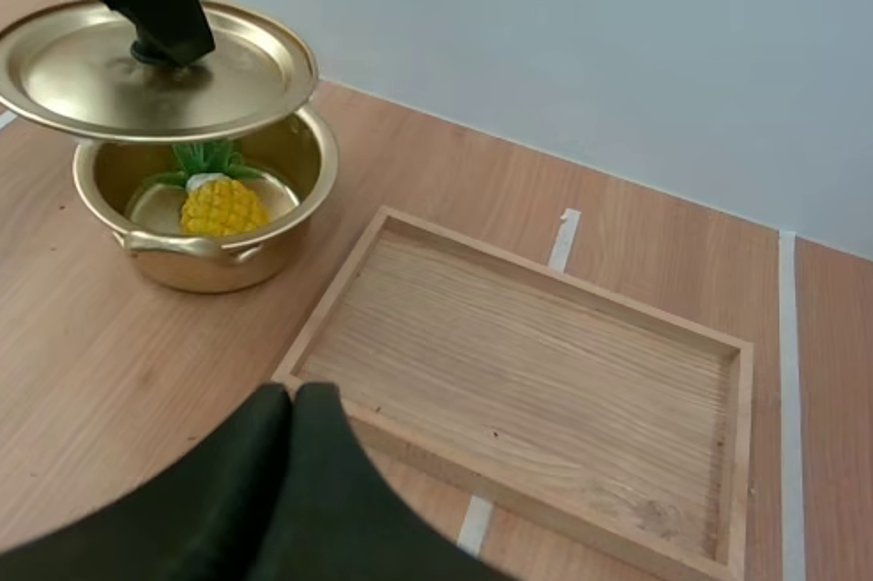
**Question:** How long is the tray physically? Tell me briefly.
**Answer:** It's 260 millimeters long.

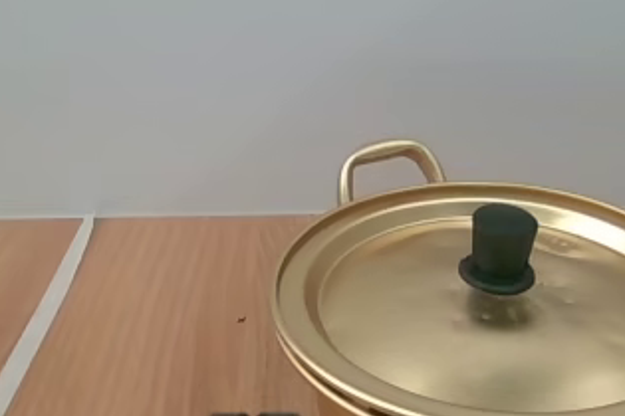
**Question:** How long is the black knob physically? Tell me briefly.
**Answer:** It's 33 millimeters long.

